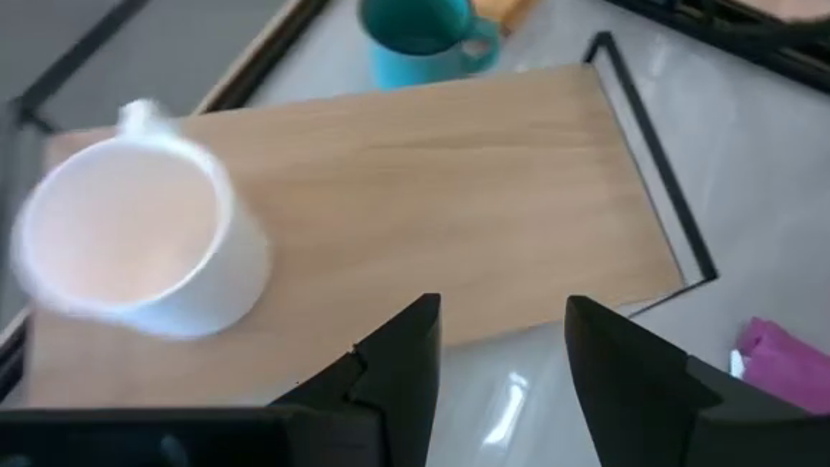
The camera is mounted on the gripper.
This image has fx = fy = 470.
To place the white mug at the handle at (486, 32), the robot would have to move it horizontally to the right in the image.
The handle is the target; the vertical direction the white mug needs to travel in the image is up.
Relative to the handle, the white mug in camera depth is closer.
